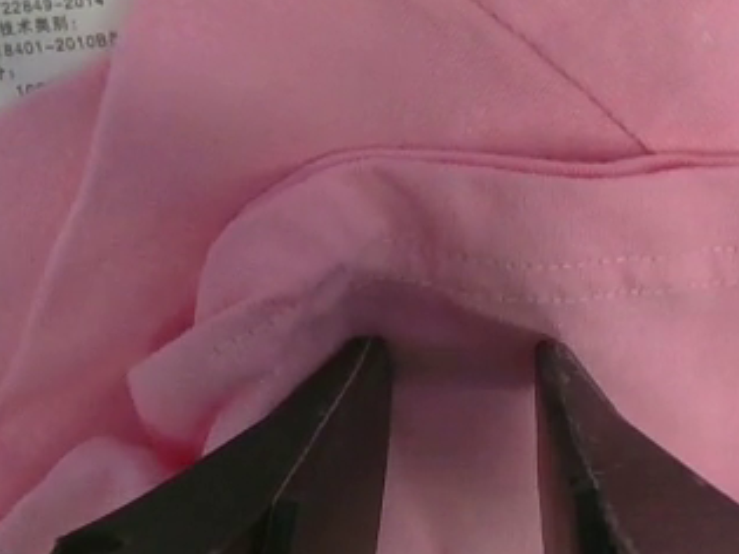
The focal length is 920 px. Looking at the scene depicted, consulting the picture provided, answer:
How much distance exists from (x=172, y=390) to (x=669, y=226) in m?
0.079

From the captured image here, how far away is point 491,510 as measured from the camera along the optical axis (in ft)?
0.512

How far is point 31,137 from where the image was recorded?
0.130 m

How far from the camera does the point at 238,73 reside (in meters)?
0.127

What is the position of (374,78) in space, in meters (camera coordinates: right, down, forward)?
(0.001, -0.029, 0.132)

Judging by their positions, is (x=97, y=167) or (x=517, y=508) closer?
(x=97, y=167)

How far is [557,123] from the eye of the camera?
0.453ft

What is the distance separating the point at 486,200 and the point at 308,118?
2.9cm

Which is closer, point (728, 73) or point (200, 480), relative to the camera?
point (200, 480)

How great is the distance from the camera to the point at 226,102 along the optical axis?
128 millimetres

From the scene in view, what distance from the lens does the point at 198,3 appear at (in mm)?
125

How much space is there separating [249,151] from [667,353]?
0.246 ft

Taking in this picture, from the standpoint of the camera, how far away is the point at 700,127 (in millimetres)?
143

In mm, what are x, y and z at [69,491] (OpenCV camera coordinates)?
(-40, 29, 134)

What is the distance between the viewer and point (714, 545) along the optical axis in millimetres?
69

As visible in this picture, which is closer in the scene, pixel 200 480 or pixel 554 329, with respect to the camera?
pixel 200 480

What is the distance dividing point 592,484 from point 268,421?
4.0 centimetres

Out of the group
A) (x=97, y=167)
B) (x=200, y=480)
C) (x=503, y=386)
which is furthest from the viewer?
(x=503, y=386)

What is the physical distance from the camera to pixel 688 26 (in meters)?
0.137

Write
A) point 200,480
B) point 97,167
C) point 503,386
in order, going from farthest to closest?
point 503,386, point 97,167, point 200,480

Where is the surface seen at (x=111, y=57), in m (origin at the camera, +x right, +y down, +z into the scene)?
(-0.034, -0.029, 0.126)

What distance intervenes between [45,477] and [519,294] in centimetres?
7.2
